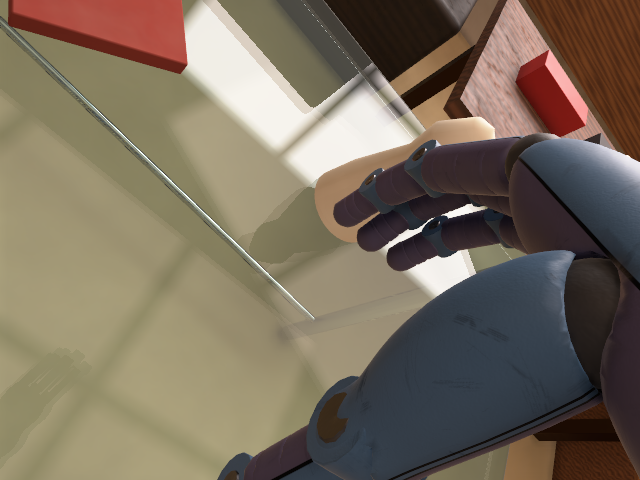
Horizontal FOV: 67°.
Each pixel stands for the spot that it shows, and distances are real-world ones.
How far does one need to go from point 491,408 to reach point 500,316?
0.016 m

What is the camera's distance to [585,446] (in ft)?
6.760

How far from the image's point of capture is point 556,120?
140.6cm

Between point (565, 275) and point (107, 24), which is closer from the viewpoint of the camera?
point (565, 275)

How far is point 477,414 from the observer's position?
0.278 ft

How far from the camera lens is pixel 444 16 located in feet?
5.283

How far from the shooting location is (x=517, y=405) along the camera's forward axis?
8.2 centimetres

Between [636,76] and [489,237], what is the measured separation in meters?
2.863

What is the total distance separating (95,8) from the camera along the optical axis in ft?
1.524

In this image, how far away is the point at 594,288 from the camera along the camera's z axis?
0.078m

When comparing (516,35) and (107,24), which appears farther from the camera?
(516,35)

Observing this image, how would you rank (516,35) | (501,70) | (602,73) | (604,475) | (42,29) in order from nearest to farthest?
(42,29) → (501,70) → (516,35) → (604,475) → (602,73)

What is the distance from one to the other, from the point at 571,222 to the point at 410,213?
12.6cm

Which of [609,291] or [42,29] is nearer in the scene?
[609,291]

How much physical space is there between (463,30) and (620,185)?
9.974 feet

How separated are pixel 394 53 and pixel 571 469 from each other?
6.016ft

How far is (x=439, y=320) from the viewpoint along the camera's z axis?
3.55 inches

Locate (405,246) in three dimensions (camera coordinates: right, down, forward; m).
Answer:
(0.040, 0.003, 0.225)

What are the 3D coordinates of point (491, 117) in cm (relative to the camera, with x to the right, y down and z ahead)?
(43.0, -30.7, 121.8)

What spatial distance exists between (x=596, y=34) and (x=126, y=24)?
2.615 meters

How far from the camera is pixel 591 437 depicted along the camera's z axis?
190.4 centimetres

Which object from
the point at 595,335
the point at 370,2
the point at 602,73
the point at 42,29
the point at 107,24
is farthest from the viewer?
the point at 602,73

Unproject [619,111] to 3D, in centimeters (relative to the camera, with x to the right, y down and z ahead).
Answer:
(161.0, -69.1, 261.1)
